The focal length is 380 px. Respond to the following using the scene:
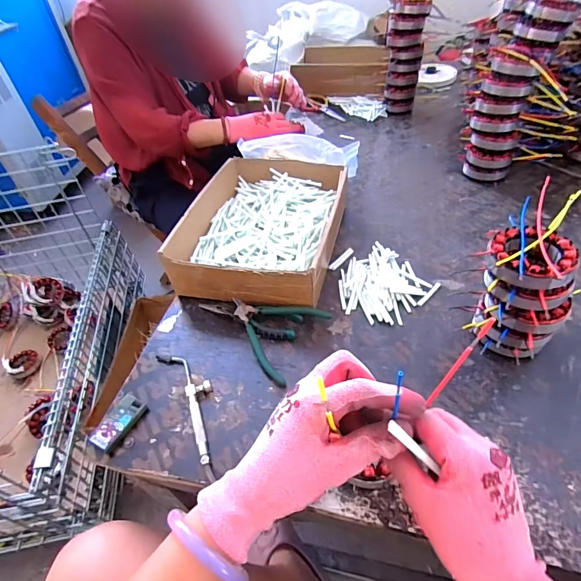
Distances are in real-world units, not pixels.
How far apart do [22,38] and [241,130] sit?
1.304 meters

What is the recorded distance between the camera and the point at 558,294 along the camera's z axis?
41.3 centimetres

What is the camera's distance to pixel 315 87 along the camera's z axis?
3.795ft

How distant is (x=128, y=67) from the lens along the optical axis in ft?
2.755

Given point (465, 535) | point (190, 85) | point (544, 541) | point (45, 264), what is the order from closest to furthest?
point (465, 535) < point (544, 541) < point (190, 85) < point (45, 264)

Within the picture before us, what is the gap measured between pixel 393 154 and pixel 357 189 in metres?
0.180

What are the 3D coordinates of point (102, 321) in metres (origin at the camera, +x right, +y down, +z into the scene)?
(-0.477, 0.078, 0.959)

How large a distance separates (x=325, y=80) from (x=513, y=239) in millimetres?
928

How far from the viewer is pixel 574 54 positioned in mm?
797

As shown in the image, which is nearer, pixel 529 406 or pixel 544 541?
pixel 544 541

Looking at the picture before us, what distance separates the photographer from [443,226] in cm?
70.6

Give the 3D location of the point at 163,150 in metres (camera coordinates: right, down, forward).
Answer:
(-0.323, -0.356, 0.960)

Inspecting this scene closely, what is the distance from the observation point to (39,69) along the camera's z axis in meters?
1.635

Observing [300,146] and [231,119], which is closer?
[300,146]

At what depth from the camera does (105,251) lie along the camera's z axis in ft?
3.500

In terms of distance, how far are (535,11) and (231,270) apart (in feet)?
2.339

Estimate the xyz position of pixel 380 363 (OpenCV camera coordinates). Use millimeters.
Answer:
(121, 98, 506)

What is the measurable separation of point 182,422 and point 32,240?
39.32 inches

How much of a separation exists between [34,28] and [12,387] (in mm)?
1487

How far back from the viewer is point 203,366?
0.521 metres

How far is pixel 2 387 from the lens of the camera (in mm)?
1078

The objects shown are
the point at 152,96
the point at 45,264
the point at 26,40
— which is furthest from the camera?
the point at 26,40

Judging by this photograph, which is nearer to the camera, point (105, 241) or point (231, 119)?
point (231, 119)
